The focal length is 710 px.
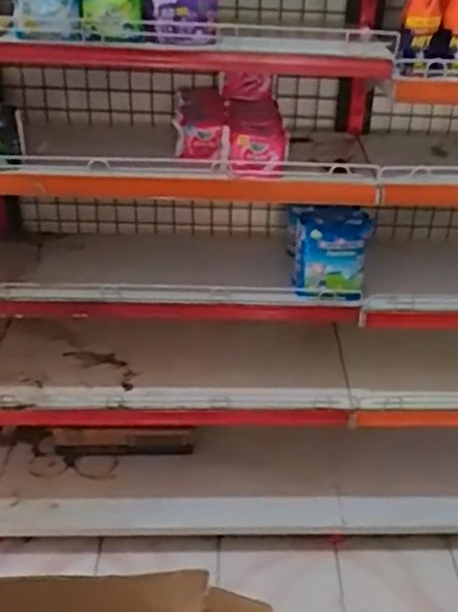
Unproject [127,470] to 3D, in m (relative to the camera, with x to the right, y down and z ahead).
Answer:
(-0.268, 0.437, 1.952)

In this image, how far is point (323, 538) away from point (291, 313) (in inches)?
24.88

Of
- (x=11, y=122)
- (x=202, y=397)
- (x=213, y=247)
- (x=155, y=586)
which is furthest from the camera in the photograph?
(x=213, y=247)

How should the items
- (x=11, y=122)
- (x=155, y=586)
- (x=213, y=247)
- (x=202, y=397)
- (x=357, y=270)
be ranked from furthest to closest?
1. (x=213, y=247)
2. (x=202, y=397)
3. (x=357, y=270)
4. (x=11, y=122)
5. (x=155, y=586)

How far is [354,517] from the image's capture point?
1832 millimetres

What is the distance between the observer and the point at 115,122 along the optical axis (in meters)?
1.731

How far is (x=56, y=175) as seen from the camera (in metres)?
1.377

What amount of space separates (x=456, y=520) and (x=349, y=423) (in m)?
0.476

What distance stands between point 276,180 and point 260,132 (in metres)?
0.100

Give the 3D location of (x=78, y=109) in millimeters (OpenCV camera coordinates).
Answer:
(-358, -470, 1711)

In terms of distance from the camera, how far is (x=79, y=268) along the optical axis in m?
1.760

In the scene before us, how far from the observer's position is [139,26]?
124.3 cm

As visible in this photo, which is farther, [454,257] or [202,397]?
[454,257]

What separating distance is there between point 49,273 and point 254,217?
52.9 centimetres

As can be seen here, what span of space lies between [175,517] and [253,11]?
48.06 inches

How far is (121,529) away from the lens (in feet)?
5.982

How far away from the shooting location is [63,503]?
1843 mm

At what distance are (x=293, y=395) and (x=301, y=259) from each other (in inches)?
13.29

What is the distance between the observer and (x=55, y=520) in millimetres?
1818

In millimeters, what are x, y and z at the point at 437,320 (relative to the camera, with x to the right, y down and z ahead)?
(472, 33, 1588)

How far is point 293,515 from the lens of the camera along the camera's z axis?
183.4 centimetres

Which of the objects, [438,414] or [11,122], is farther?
[438,414]

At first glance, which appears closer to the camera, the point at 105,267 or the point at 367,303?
the point at 367,303
